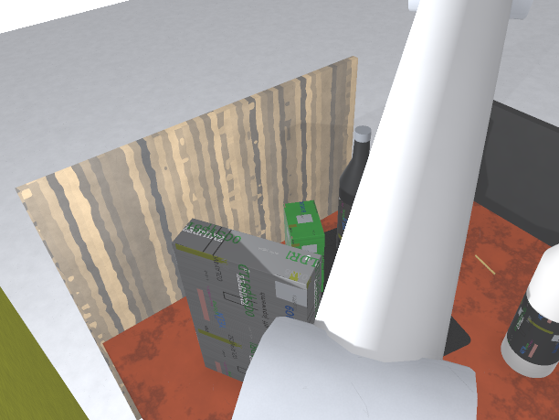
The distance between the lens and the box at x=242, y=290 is 65.0 cm.
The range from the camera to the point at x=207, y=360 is 83.6 cm.
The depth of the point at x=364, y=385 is 21.2 cm.
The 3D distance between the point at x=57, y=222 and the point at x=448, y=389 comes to 95.7 cm.
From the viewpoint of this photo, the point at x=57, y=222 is 99.8 cm away.
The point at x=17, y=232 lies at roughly 224.6 cm from the camera.
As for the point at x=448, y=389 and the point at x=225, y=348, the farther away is the point at x=225, y=348.
